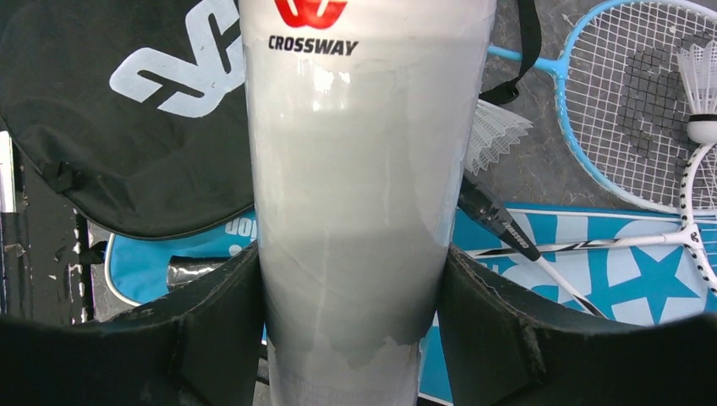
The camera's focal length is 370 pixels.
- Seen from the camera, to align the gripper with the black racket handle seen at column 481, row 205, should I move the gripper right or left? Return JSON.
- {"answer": "right"}
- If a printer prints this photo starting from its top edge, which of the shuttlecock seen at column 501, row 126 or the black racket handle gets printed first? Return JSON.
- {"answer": "the shuttlecock"}
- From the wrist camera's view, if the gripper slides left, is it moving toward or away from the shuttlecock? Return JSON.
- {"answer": "away from"}
